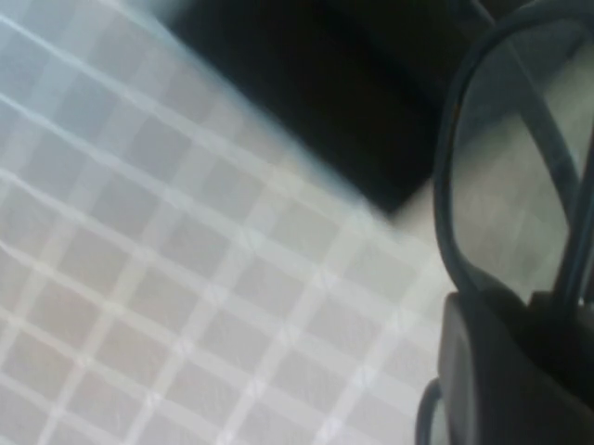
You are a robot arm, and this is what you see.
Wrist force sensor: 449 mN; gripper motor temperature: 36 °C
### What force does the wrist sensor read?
449 mN

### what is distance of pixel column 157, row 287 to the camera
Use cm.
32.0

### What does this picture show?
It is a blurry close view of a pale surface with a grid of light lines, with a dark flat shape at the top and dark gripper parts and a looping black strip or cable on the right.

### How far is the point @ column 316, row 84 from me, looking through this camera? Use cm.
25.9

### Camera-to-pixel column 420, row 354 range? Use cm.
30.1

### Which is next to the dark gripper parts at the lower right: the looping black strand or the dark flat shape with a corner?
The looping black strand is right next to them.

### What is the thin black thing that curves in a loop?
It looks like a cable or a thin flexible strip, though the photo doesn't make clear which.

